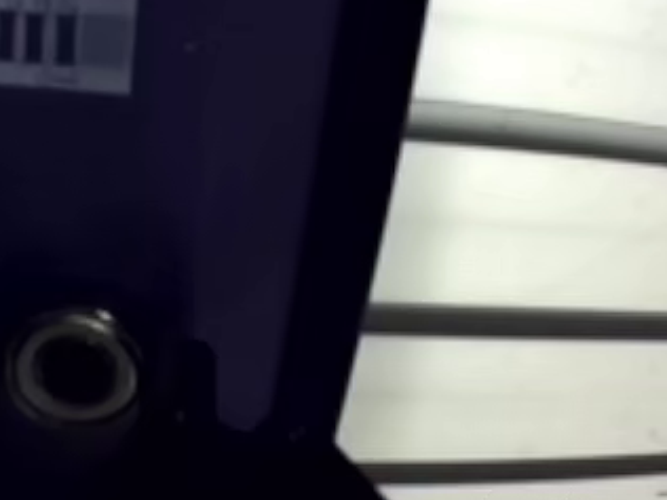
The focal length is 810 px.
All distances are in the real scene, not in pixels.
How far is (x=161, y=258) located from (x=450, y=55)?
7.6cm

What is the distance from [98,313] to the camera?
0.17 m

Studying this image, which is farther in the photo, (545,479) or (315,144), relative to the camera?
(545,479)

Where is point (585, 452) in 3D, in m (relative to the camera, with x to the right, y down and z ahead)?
(0.076, 0.059, 0.227)

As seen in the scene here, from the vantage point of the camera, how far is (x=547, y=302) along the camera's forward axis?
20.0 centimetres

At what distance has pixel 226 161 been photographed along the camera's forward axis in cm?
16.5

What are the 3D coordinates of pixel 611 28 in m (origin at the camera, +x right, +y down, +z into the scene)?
(0.064, -0.049, 0.170)

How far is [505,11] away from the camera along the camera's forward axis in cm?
16.5

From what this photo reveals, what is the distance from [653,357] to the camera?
21.4 cm

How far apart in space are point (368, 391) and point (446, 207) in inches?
2.07

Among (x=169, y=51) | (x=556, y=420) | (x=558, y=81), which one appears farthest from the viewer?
(x=556, y=420)

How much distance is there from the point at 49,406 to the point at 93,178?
52mm

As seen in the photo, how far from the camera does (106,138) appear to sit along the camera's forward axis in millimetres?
159

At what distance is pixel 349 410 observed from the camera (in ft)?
0.68

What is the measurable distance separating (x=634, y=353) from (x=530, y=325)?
34 millimetres

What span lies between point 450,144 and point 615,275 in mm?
59

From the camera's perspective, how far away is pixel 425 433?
0.21 metres

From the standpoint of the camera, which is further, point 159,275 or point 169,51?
point 159,275

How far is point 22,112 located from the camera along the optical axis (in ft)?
0.51

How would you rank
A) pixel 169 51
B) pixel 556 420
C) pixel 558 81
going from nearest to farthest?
pixel 169 51, pixel 558 81, pixel 556 420

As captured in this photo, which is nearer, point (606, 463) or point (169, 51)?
point (169, 51)

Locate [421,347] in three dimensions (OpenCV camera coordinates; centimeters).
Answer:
(2.2, 2.4, 20.1)

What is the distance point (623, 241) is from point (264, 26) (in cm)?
10.4
